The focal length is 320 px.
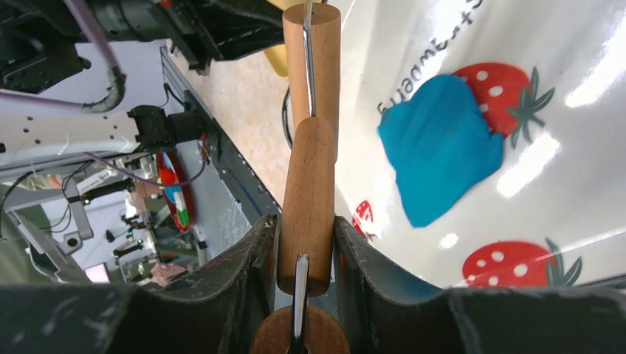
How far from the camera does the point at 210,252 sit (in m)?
1.000

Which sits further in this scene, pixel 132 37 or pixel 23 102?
pixel 23 102

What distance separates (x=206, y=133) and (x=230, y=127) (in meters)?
0.120

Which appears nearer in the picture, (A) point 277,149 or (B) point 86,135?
(A) point 277,149

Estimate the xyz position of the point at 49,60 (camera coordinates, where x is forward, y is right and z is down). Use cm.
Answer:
(26.6, -22.3, -10.1)

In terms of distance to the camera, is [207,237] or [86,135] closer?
[86,135]

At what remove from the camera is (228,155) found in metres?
0.608

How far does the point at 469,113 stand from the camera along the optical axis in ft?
0.656

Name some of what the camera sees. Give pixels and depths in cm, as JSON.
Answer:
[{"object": "dough", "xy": [438, 143], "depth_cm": 22.3}]

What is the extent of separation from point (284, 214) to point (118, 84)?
189mm

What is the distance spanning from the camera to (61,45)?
271 mm

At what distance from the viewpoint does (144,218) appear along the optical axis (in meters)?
3.078

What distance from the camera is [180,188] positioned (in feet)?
3.211

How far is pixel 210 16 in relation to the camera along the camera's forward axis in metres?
0.254

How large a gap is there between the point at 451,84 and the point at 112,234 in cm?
411.5

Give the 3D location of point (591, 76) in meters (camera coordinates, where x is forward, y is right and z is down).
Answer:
(0.148, 0.130, -0.048)

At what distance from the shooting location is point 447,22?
0.196 m

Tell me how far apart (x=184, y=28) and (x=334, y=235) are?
0.211 m
